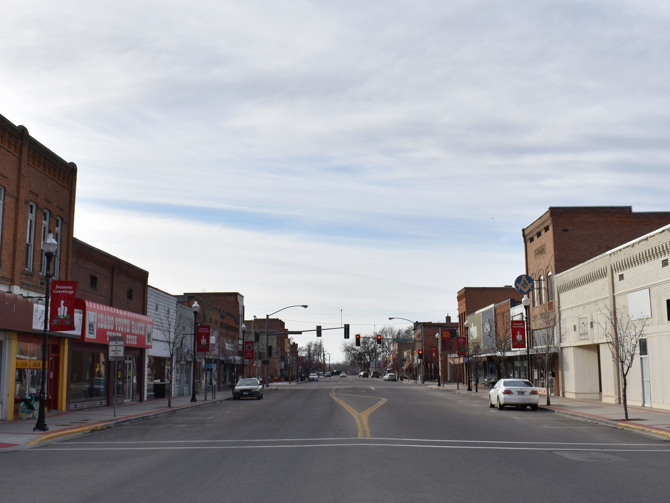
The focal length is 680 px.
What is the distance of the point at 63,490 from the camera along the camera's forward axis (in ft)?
35.6

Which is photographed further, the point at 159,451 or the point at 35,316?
the point at 35,316

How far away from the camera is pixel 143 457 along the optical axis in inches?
597

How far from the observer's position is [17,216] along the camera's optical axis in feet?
83.5

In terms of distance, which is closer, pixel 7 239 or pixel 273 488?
pixel 273 488

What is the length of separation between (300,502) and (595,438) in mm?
12732

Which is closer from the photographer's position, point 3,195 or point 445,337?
point 3,195

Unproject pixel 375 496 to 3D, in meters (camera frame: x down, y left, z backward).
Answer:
(3.62, -0.59, -10.04)

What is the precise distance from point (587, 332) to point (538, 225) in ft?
38.5

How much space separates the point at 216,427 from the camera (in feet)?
76.6

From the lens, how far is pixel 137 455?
15.4m

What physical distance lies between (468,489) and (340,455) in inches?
183

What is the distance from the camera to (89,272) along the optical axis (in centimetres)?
3292

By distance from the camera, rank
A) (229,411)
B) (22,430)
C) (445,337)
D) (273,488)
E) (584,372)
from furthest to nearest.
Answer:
(445,337)
(584,372)
(229,411)
(22,430)
(273,488)

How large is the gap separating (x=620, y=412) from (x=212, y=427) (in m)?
17.0

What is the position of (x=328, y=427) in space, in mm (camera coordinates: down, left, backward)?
(5767, 217, -22236)

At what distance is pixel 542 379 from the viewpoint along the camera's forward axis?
47327 mm

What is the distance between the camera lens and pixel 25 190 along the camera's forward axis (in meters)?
26.2

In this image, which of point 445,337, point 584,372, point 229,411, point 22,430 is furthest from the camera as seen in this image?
point 445,337

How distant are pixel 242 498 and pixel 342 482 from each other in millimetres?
1978

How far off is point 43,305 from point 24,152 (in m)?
5.98

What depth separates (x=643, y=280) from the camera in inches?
1231

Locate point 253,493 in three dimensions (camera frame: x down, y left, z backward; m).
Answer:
(3.70, 1.25, -10.35)
